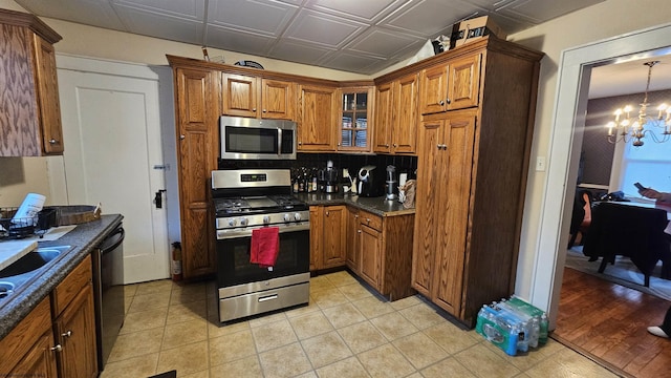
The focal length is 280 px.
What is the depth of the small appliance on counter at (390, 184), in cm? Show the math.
Edges: (391, 164), (391, 200)
Physical size ~ 38.3 cm
Size in the image = 200 - 164 = 36 px
Depth = focal length * physical size / size in the image = 280 * 38.3 / 36 = 297.9 cm
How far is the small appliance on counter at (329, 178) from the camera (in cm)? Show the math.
Edges: (328, 160), (328, 193)
Physical size ~ 40.8 cm
Size in the image = 193 - 160 = 33 px
Depth = focal length * physical size / size in the image = 280 * 40.8 / 33 = 346.2 cm
